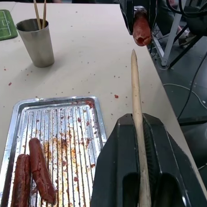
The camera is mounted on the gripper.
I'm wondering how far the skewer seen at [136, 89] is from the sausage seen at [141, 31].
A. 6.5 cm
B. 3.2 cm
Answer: A
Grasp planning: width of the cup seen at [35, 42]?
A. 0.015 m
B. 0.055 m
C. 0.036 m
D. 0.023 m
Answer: B
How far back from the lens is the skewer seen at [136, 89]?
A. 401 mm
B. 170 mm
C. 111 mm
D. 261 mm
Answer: C
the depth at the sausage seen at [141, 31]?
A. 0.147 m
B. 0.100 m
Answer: A
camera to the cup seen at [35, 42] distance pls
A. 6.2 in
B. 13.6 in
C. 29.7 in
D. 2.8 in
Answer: B
